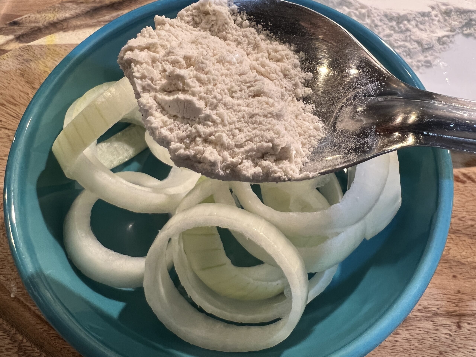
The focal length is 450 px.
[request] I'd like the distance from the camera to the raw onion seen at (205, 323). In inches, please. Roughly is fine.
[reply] The camera is 7 in from the raw onion seen at (205, 323).
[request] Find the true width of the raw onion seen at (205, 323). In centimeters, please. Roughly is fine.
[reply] My estimate is 6 cm.
